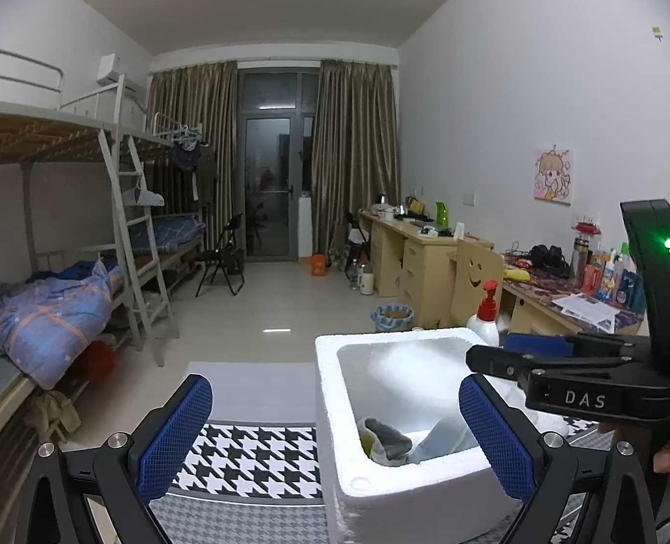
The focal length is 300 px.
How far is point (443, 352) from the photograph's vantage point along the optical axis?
0.971 ft

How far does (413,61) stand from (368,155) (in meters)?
1.417

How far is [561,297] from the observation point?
88.7cm

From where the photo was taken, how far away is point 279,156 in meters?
3.692

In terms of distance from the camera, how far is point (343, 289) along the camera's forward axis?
3038 millimetres

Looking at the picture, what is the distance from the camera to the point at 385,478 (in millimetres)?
133

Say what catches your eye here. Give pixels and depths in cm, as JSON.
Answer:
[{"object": "foam box", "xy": [333, 442], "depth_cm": 16.2}]

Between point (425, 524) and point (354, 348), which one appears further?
point (354, 348)

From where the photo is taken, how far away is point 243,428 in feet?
1.155

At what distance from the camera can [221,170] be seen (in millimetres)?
3419

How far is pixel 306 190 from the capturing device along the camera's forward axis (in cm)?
384.0

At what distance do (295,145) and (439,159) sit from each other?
191.0 centimetres

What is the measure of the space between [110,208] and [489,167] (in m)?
3.623

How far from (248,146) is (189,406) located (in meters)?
4.038

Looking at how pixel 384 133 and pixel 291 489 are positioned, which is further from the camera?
pixel 384 133

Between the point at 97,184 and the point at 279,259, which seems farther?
the point at 279,259

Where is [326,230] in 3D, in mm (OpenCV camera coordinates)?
(-111, -534, 3811)

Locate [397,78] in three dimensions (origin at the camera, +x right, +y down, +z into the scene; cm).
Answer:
(85.5, -266.8, 344.2)
